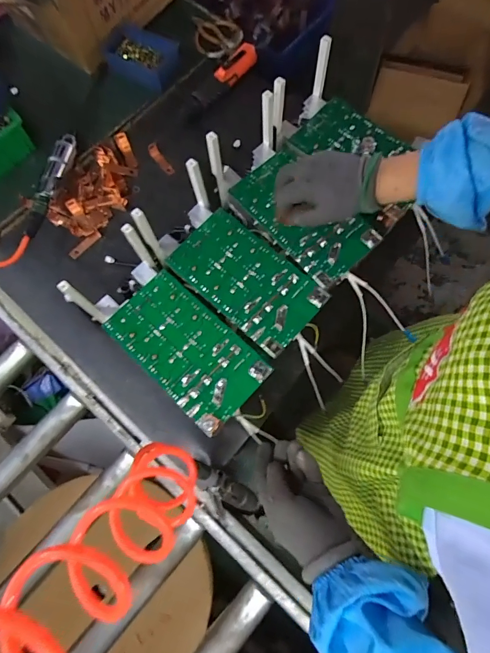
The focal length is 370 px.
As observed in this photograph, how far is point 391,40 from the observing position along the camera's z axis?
1790mm

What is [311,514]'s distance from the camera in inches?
16.22

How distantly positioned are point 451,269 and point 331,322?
628mm

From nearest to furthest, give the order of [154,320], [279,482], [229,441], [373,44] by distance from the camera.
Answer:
[279,482], [154,320], [229,441], [373,44]

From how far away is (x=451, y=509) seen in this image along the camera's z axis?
8.12 inches

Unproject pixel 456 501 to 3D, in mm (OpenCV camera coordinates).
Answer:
(117, 97, 205)

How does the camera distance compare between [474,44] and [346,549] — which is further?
[474,44]

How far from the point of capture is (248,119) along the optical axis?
2.666 feet

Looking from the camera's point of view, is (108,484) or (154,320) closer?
(154,320)

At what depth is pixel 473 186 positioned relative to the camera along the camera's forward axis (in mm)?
374

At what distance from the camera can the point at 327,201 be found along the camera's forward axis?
1.499ft

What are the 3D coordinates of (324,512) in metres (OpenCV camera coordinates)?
(0.090, 0.209, 0.416)

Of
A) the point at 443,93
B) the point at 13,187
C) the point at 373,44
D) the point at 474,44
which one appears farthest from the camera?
the point at 373,44

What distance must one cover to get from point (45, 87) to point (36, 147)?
143 millimetres

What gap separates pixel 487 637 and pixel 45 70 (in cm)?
117.0

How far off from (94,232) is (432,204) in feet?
1.96

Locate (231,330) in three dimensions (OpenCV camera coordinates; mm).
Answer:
(-19, 5, 527)

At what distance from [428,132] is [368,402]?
4.305 ft

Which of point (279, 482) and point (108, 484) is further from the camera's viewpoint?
point (108, 484)

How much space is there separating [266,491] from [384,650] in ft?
0.58

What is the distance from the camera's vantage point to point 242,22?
5.277 ft

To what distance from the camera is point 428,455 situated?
24.1cm

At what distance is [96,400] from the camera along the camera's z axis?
0.65 meters
